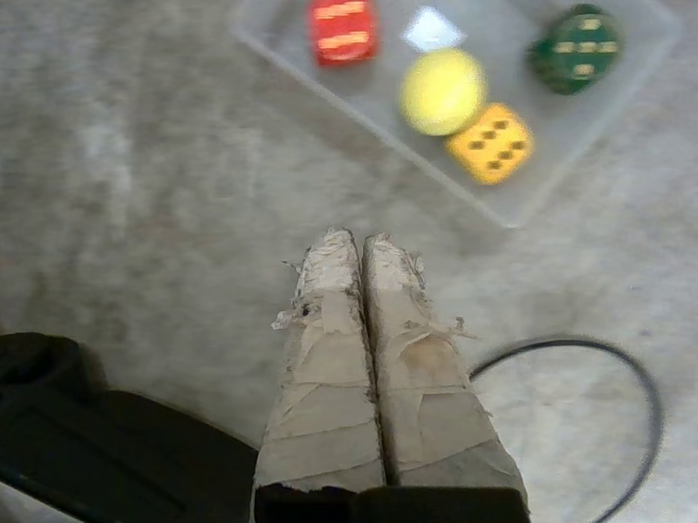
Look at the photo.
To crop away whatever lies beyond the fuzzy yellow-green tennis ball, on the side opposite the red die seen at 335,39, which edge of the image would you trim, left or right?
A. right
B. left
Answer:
A. right
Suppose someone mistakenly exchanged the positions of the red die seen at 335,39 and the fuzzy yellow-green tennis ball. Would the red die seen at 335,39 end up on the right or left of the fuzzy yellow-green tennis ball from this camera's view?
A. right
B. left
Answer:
A. right
